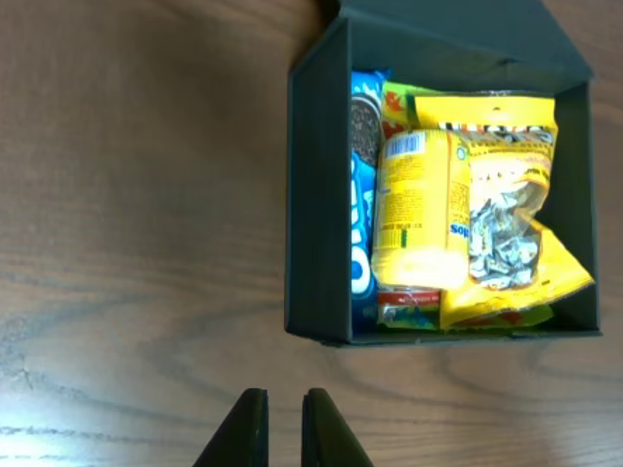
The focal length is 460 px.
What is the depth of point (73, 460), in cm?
25.7
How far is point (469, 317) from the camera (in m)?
0.304
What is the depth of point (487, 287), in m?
0.299
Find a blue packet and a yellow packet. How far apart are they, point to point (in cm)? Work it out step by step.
Blue packet: at (367, 80), depth ≈ 29.1 cm
Yellow packet: at (526, 272), depth ≈ 30.7 cm
Offset in the image plane ≈ 16.5 cm
Depth offset = 30.7 − 29.1 = 1.6 cm
Total distance = √(offset in the image plane² + depth offset²) = √(16.5² + 1.6²) = 16.6 cm
